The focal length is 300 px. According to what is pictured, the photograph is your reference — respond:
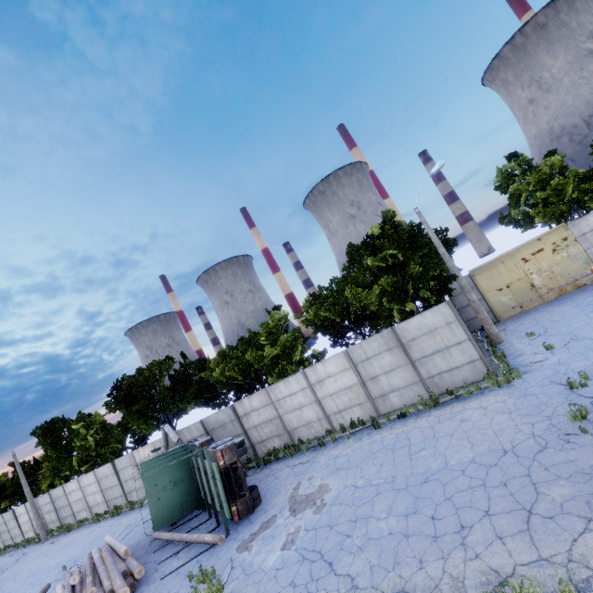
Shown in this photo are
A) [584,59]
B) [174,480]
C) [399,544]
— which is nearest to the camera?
[399,544]

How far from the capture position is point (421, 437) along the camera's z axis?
11156mm

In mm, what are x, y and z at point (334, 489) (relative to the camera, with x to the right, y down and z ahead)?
(1372, 7065, 10844)

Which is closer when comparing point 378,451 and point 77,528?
point 378,451

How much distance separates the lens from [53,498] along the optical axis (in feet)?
95.5

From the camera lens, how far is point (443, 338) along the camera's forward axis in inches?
531

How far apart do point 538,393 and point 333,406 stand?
9.05m

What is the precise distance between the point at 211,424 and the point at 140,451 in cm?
840

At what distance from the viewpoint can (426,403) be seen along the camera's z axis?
1362 cm

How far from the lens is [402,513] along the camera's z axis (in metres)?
8.00

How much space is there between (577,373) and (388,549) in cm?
805

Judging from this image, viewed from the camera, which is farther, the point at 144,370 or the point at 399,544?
the point at 144,370

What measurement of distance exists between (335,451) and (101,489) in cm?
2401

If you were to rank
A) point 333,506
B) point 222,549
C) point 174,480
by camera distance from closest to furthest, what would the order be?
point 333,506, point 222,549, point 174,480

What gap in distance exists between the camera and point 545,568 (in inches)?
201

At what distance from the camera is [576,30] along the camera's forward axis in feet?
215

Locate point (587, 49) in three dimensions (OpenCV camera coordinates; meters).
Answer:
(63.82, -54.08, 64.94)

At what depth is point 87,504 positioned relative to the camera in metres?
26.6

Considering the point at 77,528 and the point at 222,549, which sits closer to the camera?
the point at 222,549

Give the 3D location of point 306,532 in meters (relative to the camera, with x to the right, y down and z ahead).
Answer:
(0.31, 7.43, 9.34)

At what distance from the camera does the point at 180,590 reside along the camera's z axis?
982 cm

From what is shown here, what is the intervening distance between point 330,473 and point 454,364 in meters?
7.21

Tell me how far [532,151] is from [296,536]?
105 metres
